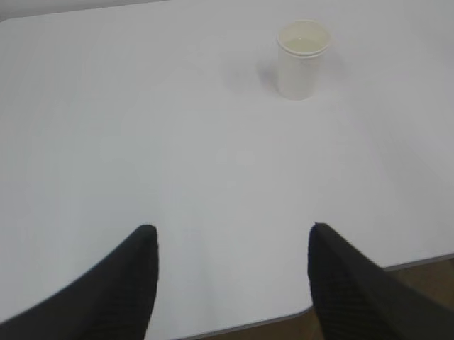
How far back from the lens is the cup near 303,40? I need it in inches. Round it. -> 19 in
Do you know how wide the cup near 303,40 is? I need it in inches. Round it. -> 2 in
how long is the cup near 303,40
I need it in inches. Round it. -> 4 in
